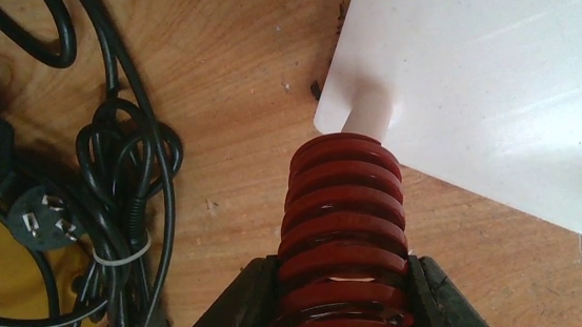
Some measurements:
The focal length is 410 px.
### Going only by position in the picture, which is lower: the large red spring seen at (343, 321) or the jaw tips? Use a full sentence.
In the picture, the large red spring seen at (343, 321) appears lower than the jaw tips.

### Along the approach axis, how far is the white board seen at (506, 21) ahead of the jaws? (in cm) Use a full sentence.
Projected onto the approach axis, the distance from the fingertips to the white board seen at (506, 21) comes to 5.8 cm.

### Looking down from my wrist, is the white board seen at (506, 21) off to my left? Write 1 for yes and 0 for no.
0

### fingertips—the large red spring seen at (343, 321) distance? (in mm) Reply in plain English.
Straight-line range from the fingertips to the large red spring seen at (343, 321): 23 mm.

